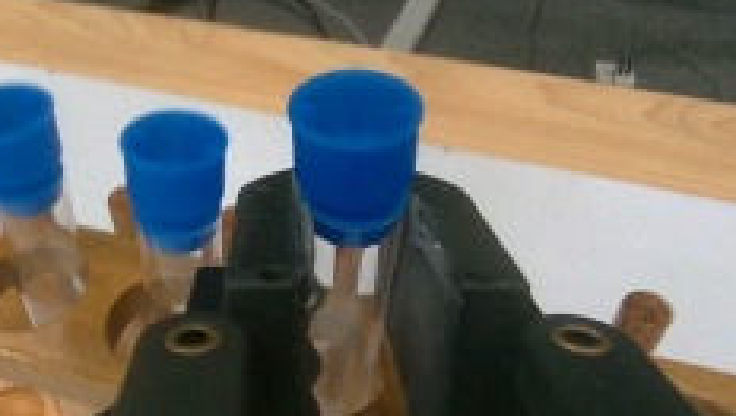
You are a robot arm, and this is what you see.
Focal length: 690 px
the tube seen at (x=353, y=246) depth: 0.077 metres
pixel (x=410, y=414) depth: 0.086 metres
pixel (x=274, y=87) depth: 0.359 metres
pixel (x=160, y=192) depth: 0.099 metres
pixel (x=223, y=46) depth: 0.389 metres
pixel (x=109, y=17) depth: 0.411 metres
which nearer pixel (x=417, y=106) or pixel (x=636, y=176): pixel (x=417, y=106)
